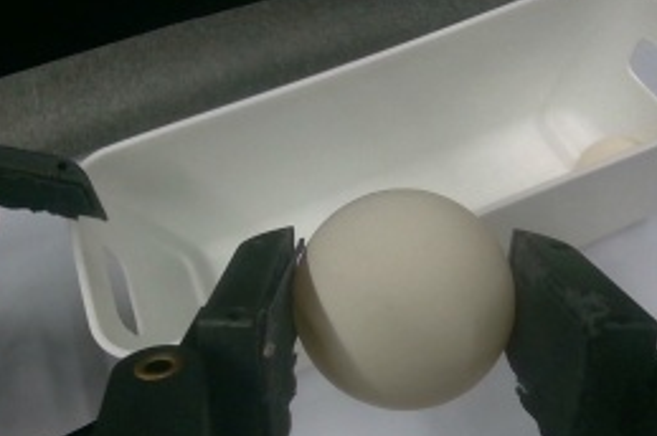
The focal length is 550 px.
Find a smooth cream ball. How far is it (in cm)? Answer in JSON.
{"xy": [404, 290], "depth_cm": 8.7}
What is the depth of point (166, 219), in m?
0.276
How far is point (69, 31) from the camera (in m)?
1.175
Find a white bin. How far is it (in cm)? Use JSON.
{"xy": [465, 115], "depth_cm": 30.6}
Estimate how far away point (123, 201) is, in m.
0.252
